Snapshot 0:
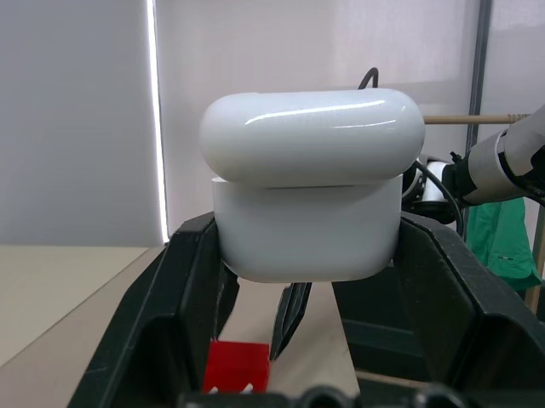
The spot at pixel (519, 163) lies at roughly 11.3 inches from the camera.
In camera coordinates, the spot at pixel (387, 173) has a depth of 3.0 inches.
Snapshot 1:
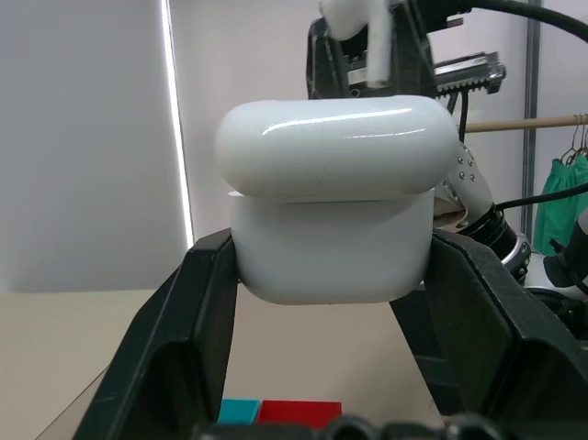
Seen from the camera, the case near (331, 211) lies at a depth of 3.3 inches.
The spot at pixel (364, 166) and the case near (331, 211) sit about 0.7 inches from each other.
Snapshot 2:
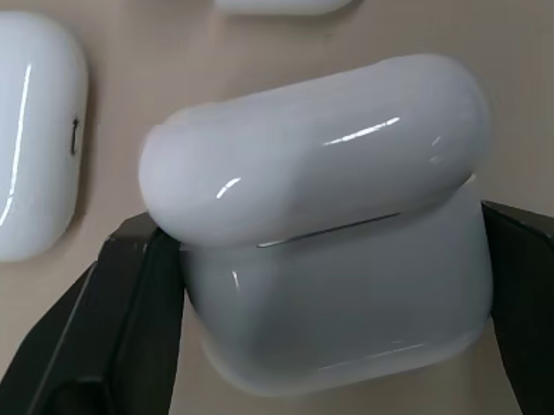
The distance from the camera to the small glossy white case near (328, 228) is 3.1 inches.
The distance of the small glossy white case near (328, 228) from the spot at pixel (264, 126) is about 0.7 inches.
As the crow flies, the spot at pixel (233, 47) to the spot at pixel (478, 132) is 2.1 inches.
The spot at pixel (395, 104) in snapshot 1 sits 2.8 inches from the camera.
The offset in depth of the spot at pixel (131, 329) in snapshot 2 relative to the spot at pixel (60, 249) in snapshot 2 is -1.7 inches.
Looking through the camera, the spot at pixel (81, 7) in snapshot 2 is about 4.5 inches away.
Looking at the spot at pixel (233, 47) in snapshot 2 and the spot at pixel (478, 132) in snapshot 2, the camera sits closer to the spot at pixel (478, 132) in snapshot 2.
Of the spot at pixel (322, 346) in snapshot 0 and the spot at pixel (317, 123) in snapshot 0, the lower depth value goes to the spot at pixel (317, 123) in snapshot 0.
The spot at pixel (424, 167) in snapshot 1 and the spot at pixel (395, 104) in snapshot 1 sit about 0.5 inches from each other.
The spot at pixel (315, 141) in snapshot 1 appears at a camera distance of 2.7 inches.
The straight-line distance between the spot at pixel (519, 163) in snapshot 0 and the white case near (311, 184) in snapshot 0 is 11.5 inches.
